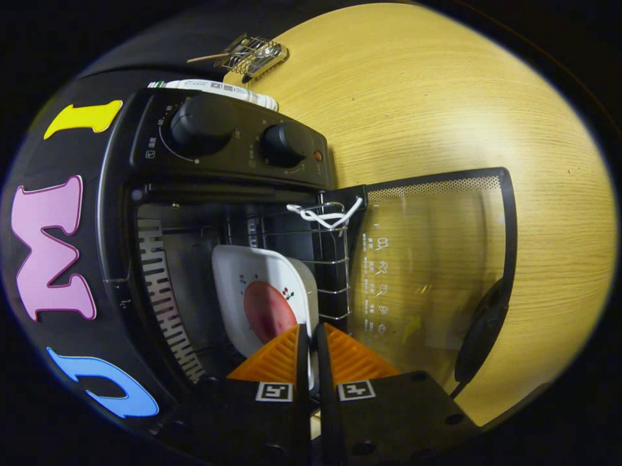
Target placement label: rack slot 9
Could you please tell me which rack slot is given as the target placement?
Rack slot 9
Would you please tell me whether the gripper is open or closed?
Closed, or very nearly so
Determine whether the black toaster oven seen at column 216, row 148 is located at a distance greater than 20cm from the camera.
no
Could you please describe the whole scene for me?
A black toaster oven stands on a light wooden table with its glass door open, and a white plate with a reddish oval area is inside it. Orange gripper jaws reach in at the bottom of the view. Yellow, pink and blue letter shapes are on the oven's outer surface, and a small wire basket is in the background.
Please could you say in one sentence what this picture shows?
The picture shows a gripper with orange jaws at a white plate inside an open black toaster oven.
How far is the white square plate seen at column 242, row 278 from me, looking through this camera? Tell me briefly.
Maybe 19.8cm.
